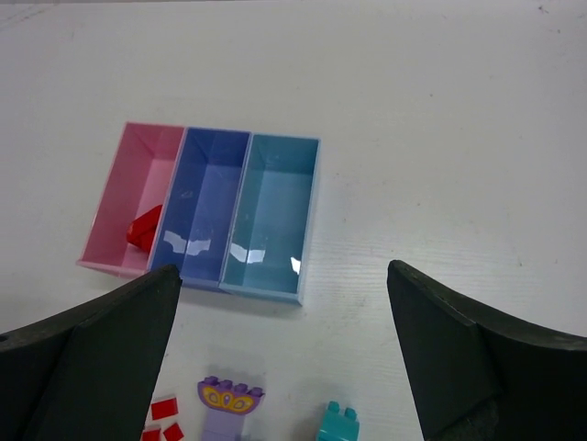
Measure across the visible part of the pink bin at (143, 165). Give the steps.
Actual size ≈ 16.9 cm
Edges: (109, 273), (151, 125)
Apparent size = √((151 − 109)² + (273 − 125)²) = 154 px
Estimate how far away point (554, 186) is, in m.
0.413
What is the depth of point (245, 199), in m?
0.382
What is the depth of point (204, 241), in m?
0.423
